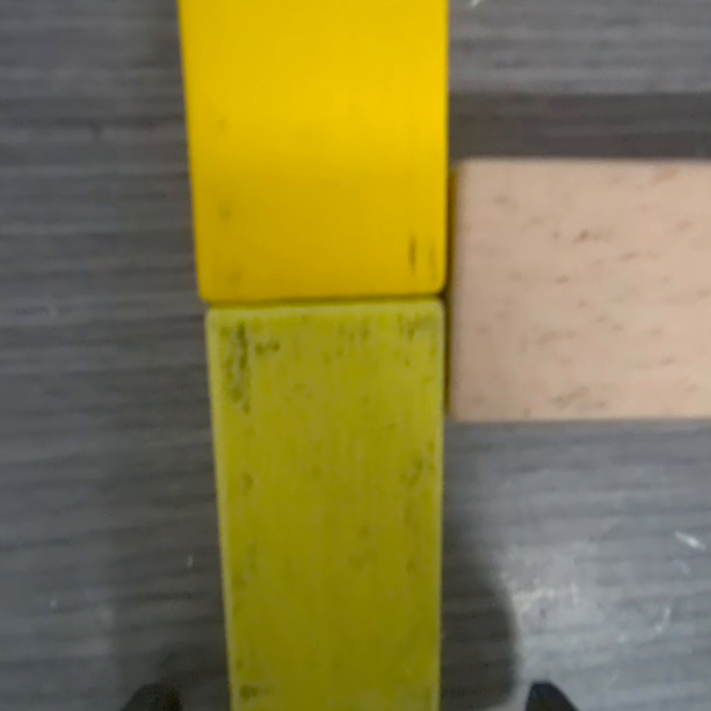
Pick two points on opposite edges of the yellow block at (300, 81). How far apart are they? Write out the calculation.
Actual size ≈ 2.6 cm
Edges: (185, 81), (446, 81)
Apparent size = 446 - 185 = 261 px
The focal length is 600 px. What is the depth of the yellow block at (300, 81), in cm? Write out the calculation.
Depth = focal length × actual size / apparent size = 600 × 2.6 / 261 = 6.0 cm
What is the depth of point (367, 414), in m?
0.068
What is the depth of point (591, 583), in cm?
9.5
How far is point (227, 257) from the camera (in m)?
0.063
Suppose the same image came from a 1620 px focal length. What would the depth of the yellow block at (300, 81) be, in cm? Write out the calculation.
Depth = focal length × actual size / apparent size = 1620 × 2.6 / 261 = 16.1 cm
